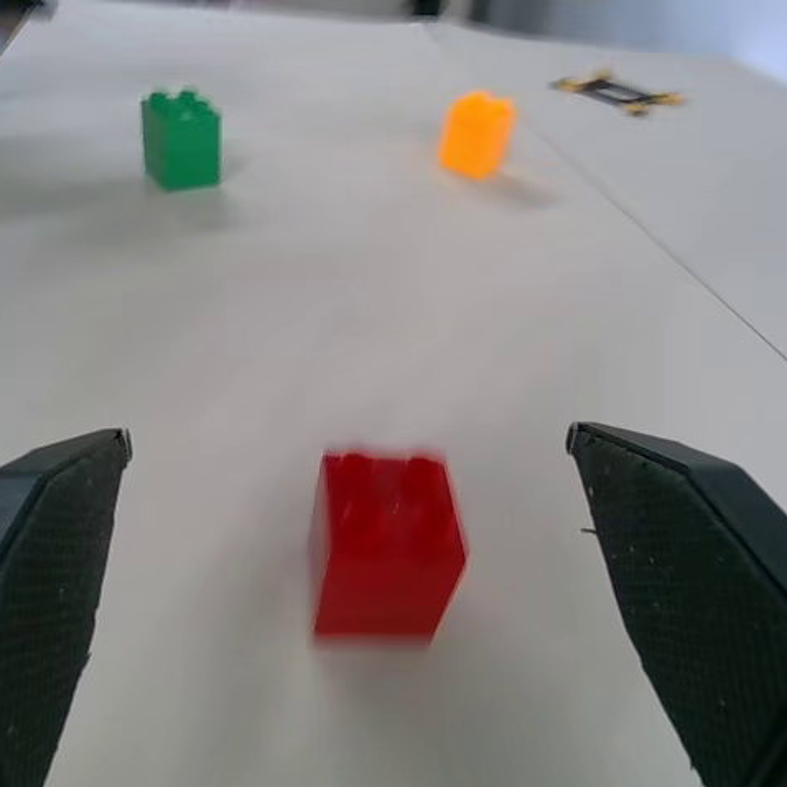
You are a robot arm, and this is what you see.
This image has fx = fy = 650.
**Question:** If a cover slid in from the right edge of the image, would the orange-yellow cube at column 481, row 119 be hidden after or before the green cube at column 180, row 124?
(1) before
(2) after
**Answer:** 1

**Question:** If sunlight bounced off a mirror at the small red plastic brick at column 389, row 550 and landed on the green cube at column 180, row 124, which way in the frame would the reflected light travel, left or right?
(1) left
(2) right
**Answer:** 1

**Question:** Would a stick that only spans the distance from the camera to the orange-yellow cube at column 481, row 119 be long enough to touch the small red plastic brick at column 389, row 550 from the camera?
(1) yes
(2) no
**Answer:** 1

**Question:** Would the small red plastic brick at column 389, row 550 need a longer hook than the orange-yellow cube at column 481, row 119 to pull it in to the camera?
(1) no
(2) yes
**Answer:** 1

